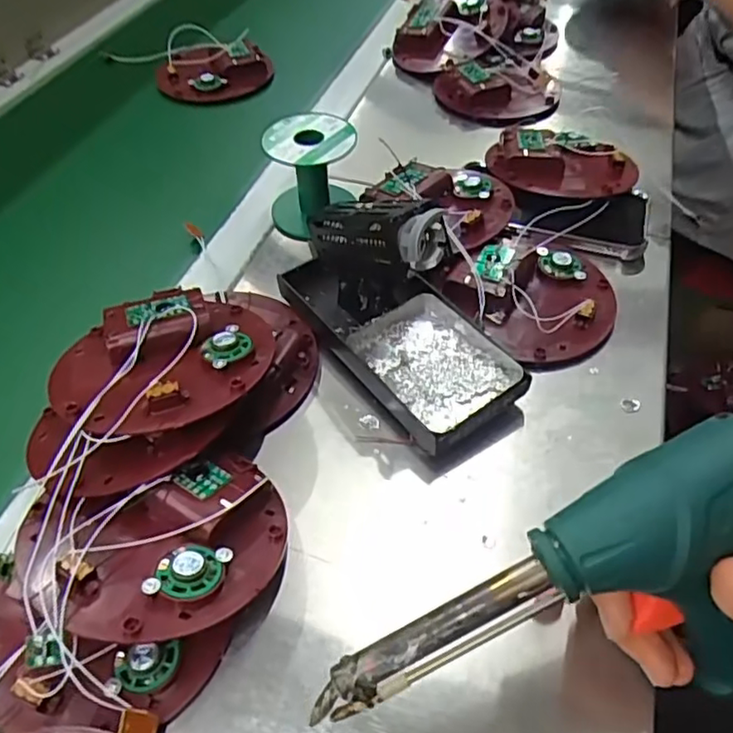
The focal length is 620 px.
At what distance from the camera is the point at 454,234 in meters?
0.446

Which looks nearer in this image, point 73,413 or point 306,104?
point 73,413

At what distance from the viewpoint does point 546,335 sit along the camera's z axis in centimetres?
39.6

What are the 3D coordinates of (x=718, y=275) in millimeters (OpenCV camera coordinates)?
(472, -122, 829)

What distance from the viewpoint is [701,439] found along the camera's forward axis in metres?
0.217

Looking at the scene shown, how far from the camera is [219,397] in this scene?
1.055 ft

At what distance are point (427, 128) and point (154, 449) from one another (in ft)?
1.482

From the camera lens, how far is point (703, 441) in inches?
8.49

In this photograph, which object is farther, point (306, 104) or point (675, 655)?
point (306, 104)

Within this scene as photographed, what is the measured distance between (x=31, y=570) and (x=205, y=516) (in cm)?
7.6

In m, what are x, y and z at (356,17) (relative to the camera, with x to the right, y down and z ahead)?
(-0.016, -0.541, 0.959)

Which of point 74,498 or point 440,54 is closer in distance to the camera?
point 74,498

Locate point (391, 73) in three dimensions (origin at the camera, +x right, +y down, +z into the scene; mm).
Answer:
(27, -307, 649)

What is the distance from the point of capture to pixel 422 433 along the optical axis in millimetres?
340

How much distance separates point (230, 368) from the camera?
0.334m

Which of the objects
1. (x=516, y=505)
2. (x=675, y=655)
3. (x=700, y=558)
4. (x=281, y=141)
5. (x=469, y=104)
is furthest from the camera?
(x=469, y=104)

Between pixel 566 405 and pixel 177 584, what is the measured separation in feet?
0.786

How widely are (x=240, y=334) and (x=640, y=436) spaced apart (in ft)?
0.784

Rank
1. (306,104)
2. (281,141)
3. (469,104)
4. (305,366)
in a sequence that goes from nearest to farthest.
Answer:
(305,366), (281,141), (469,104), (306,104)

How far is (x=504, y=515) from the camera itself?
33.1cm

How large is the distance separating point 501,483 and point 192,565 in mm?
168

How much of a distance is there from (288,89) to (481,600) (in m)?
1.116

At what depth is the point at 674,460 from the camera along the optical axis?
0.704 ft
